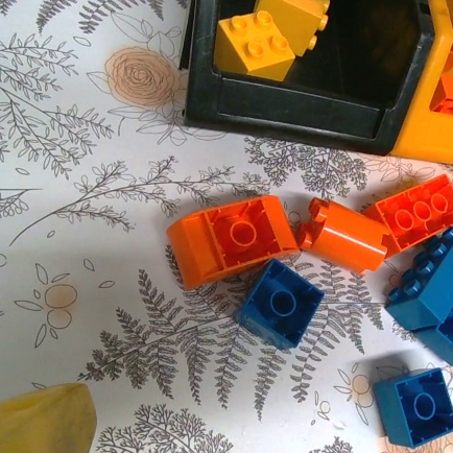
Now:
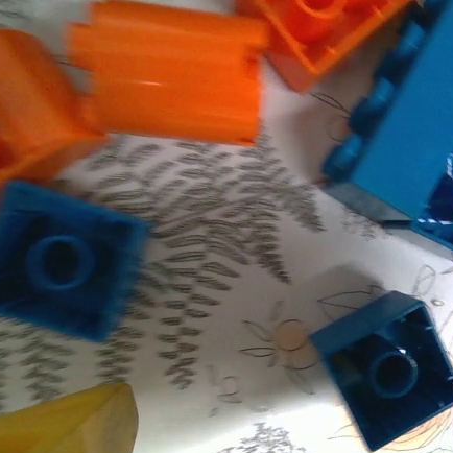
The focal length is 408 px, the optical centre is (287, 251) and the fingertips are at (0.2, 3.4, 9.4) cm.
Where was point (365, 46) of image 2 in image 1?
[416, 247]
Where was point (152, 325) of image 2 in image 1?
[291, 358]
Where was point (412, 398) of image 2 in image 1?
[432, 423]
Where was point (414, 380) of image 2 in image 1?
[434, 412]
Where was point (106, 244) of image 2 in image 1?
[302, 301]
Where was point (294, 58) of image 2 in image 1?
[392, 243]
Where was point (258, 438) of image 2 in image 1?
[334, 447]
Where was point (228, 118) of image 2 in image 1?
[367, 259]
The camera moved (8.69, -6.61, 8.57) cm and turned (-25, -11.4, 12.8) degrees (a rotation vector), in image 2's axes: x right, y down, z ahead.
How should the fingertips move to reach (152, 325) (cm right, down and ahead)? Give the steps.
In image 1: (291, 358)
Lens distortion: small
Without the rotation = (291, 358) rotated by (25, 11.4, -12.8) degrees = (377, 165)
Parallax in x = 377 − 152 = 225 px
Pixels from centre = 377 − 287 = 90 px
Depth = (focal length × move right − pixels from centre × move ahead) ÷ parallax = (408 × 8.69 − 90 × 8.57) ÷ 225 = (3545.52 − 771.3) ÷ 225 = 2774.22 ÷ 225 = 12.3 cm
Right of the camera = (x − centre x) × depth ÷ focal length = (152 − 287) × 12.3 ÷ 408 = -4.1 cm
Down from the camera = (y − centre y) × depth ÷ focal length = (325 − 251) × 12.3 ÷ 408 = 2.2 cm
From the fingertips = (right, down, depth) − fingertips = (-4.1, 2.2, 12.3) − (0.2, 3.4, 9.4) = (-4.3, -1.2, 2.9) cm
Between the fingers? no
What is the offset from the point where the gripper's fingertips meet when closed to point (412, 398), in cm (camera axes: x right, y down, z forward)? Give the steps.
In image 1: (432, 423)
Lens distortion: small
Without the rotation = (432, 423) rotated by (25, 11.4, -12.8) degrees = (535, 198)
Parallax in y = 198 − 398 = -200 px
Pixels from centre = 198 − 251 = -53 px
Depth = (focal length × move down − pixels from centre × move ahead) ÷ parallax = (408 × (-6.61) − (-53) × 8.57) ÷ (-200) = (-2696.88 − (-454.21)) ÷ (-200) = -2242.67 ÷ (-200) = 11.2 cm
Right of the camera = (x − centre x) × depth ÷ focal length = (412 − 287) × 11.2 ÷ 408 = 3.4 cm
Down from the camera = (y − centre y) × depth ÷ focal length = (398 − 251) × 11.2 ÷ 408 = 4.0 cm
From the fingertips = (right, down, depth) − fingertips = (3.4, 4.0, 11.2) − (0.2, 3.4, 9.4) = (3.2, 0.6, 1.8) cm
Between the fingers? maybe
